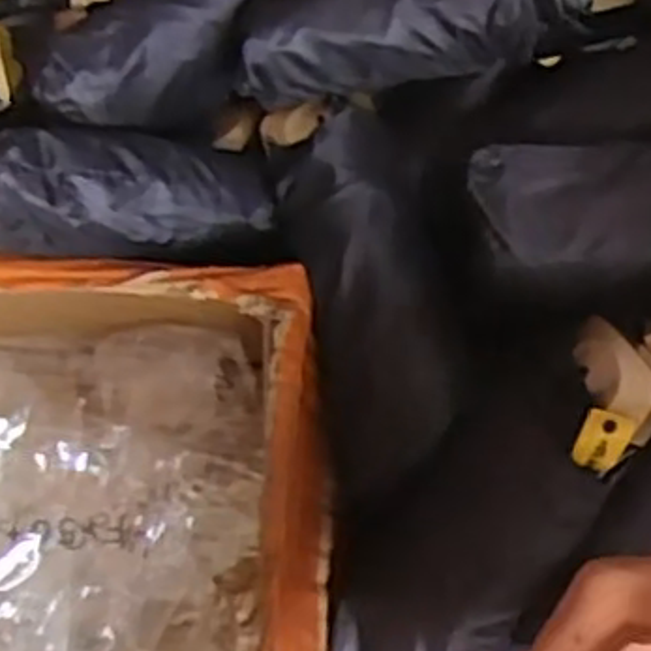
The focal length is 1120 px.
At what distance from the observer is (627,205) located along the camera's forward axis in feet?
1.322

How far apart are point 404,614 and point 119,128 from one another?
228 millimetres

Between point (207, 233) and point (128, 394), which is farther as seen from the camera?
point (128, 394)

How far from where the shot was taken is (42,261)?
0.474 metres

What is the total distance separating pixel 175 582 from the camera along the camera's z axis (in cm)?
57.1

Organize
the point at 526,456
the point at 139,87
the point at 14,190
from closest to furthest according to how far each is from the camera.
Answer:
the point at 526,456
the point at 14,190
the point at 139,87

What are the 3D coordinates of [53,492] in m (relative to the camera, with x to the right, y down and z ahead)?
(-0.131, 0.081, 0.589)

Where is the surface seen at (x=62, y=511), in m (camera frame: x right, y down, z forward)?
(-0.126, 0.090, 0.584)

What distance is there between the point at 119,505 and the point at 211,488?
45 mm

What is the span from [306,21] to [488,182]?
116mm

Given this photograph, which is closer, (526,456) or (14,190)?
(526,456)

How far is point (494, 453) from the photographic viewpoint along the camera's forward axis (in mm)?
404

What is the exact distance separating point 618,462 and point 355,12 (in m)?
0.214

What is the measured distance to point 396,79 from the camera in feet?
1.578

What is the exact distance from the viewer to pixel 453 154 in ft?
1.565

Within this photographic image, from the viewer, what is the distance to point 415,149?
479 mm

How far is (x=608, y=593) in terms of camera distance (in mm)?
240

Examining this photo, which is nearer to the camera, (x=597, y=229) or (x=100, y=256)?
(x=597, y=229)

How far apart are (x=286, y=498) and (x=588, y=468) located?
11.0 cm

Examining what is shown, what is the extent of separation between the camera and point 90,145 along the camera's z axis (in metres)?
0.458

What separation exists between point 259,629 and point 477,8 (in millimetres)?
257

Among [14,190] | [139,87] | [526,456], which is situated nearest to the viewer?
[526,456]

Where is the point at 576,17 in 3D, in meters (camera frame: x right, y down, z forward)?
(0.106, -0.131, 0.460)
